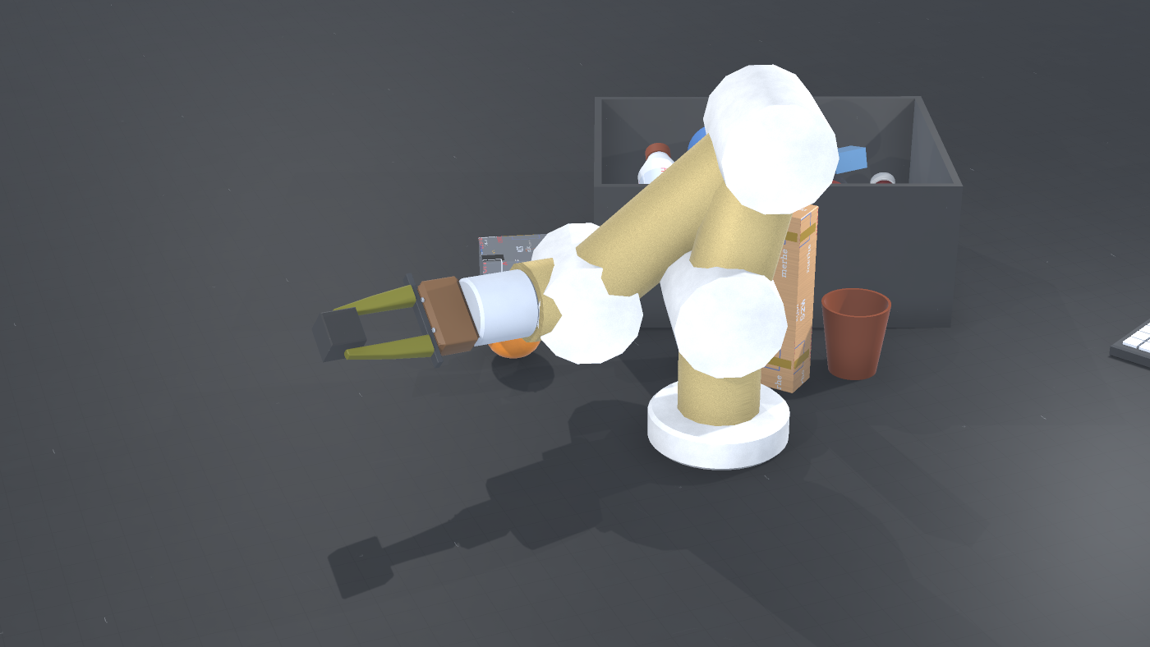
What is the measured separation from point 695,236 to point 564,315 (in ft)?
0.539

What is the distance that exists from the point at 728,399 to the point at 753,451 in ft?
0.183

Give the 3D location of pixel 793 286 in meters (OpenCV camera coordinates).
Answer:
(0.223, -0.038, 1.934)

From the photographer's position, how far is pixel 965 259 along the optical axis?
2.297 meters

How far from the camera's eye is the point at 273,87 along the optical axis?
2.903 meters

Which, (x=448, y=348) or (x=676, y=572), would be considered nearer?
(x=676, y=572)

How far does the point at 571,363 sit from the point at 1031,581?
0.591 meters

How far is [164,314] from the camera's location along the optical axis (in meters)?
2.173

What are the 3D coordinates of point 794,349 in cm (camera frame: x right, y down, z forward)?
(22.8, 2.7, 196.3)

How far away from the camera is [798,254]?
1.916m

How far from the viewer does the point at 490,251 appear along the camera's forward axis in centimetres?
217.1

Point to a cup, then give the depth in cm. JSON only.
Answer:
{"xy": [854, 331], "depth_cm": 197.8}

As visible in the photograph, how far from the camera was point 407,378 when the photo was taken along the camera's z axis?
202.4 centimetres

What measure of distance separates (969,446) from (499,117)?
1.108 metres

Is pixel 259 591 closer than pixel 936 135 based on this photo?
Yes

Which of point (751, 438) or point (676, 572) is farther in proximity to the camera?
point (751, 438)

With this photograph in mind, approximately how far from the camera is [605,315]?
1895 mm

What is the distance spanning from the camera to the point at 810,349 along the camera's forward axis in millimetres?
2000
